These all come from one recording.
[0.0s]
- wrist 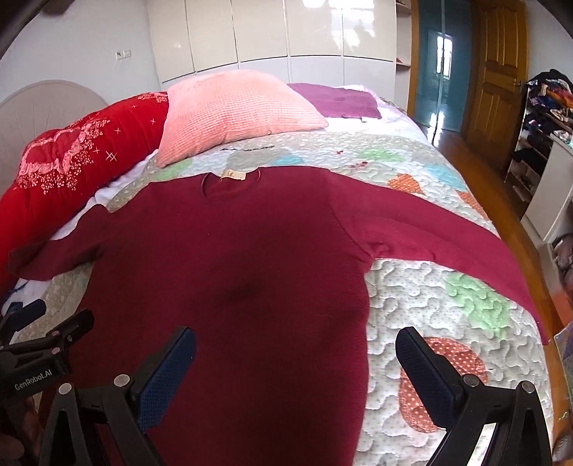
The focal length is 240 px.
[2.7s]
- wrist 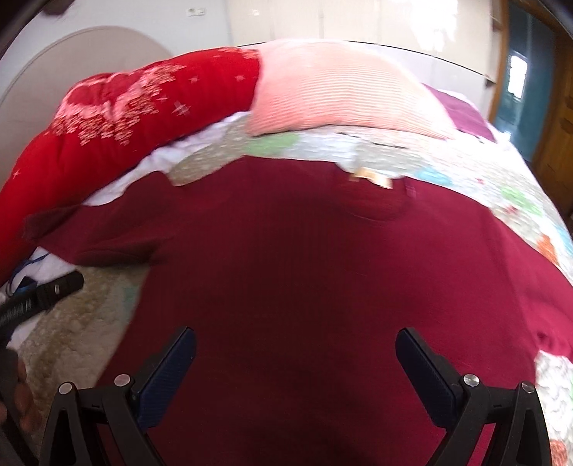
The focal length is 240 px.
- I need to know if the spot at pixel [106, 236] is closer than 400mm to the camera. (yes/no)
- Yes.
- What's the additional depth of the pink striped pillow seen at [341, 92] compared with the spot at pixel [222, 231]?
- by 138mm
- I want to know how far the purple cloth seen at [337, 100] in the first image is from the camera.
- That's 720mm.
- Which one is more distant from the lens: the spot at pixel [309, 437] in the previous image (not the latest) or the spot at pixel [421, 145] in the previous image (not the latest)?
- I'd go with the spot at pixel [421, 145] in the previous image (not the latest).
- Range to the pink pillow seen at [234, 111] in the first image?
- It's roughly 454mm from the lens.
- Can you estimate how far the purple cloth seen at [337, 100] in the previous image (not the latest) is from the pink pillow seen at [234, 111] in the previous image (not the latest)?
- Approximately 438mm.
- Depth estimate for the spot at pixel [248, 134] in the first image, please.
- Around 517mm.
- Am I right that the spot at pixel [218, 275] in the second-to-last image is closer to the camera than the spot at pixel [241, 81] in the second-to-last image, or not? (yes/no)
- Yes.
